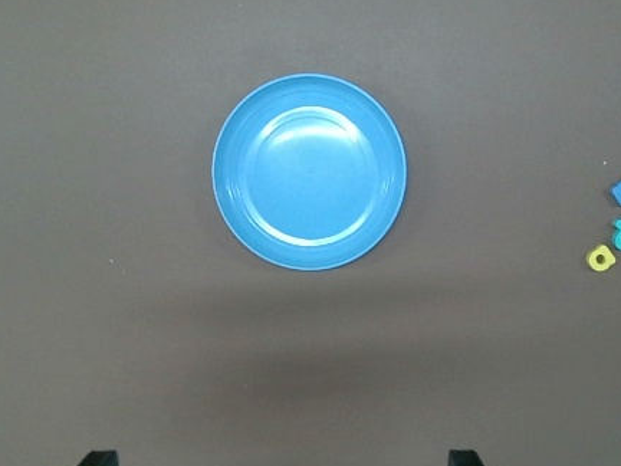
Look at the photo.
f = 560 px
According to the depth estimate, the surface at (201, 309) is 61.2 cm from the camera.
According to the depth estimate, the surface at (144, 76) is 58.4 cm from the camera.
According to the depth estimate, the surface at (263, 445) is 62.9 cm from the camera.
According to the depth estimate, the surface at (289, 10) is 56.9 cm from the camera.
